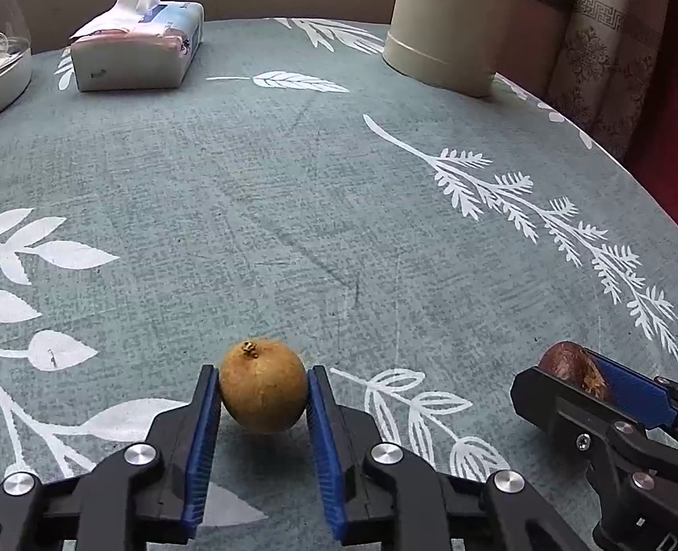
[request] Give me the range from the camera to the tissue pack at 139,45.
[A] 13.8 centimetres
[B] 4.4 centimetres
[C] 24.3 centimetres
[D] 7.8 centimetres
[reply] C
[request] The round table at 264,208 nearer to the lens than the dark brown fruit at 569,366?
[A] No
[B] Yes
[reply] A
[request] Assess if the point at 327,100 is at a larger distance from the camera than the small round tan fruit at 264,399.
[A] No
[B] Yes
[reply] B
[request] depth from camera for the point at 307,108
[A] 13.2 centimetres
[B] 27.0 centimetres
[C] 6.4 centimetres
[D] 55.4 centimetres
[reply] B
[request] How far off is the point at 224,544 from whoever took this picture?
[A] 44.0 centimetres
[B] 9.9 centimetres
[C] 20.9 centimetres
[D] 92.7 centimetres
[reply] B
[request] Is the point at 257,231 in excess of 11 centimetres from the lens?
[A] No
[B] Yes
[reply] B
